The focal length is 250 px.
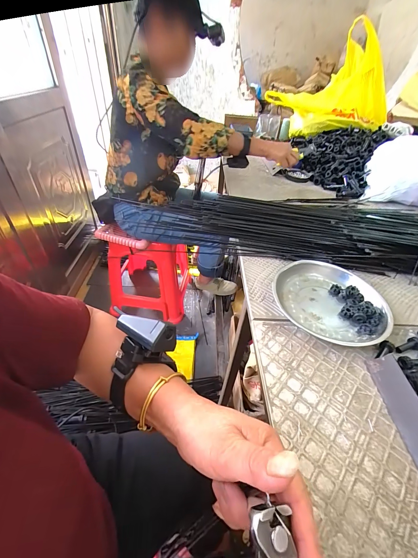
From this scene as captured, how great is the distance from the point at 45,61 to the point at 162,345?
1845 mm

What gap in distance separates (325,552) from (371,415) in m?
0.15

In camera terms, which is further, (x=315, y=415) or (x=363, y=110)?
(x=363, y=110)

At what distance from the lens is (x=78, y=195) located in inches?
66.84

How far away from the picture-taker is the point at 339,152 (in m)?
0.96

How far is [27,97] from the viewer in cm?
145.4

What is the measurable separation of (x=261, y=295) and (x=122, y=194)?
814 millimetres

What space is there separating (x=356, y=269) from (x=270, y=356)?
31.0 centimetres

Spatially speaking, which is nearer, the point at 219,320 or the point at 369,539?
the point at 369,539

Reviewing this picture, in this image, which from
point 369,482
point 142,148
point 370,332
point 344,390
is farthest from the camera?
point 142,148

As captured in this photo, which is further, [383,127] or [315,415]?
[383,127]

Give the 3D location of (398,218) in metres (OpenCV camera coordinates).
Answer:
(0.421, -0.133, 0.547)

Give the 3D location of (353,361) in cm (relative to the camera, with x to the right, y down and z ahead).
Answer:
(20.9, 11.9, 35.6)

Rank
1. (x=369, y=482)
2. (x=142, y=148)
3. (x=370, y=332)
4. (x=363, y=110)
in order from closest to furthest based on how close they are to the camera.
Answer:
(x=369, y=482) → (x=370, y=332) → (x=142, y=148) → (x=363, y=110)

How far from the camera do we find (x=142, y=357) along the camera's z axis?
10.06 inches

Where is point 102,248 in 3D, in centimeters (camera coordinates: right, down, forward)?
(-83.2, -24.0, 192.6)

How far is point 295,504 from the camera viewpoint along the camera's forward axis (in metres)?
0.16

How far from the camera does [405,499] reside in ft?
0.79

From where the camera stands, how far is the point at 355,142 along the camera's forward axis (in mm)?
964

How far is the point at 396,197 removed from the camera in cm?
80.3

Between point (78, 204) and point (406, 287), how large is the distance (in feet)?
6.05

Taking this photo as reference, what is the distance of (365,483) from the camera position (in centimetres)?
24.9

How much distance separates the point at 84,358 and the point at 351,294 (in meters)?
0.44
